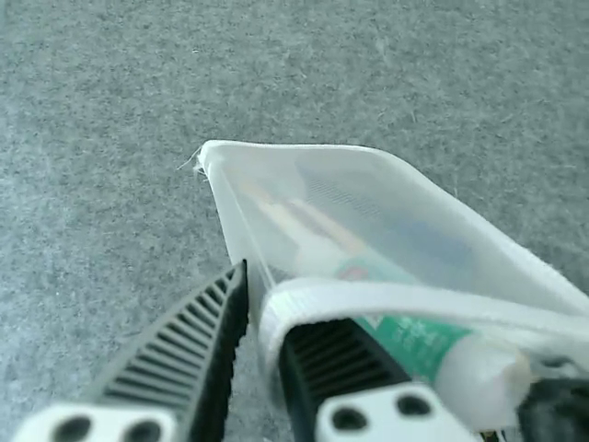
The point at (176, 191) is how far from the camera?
31.1cm
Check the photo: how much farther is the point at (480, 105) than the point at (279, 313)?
26.2cm
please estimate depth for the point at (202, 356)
9.3cm
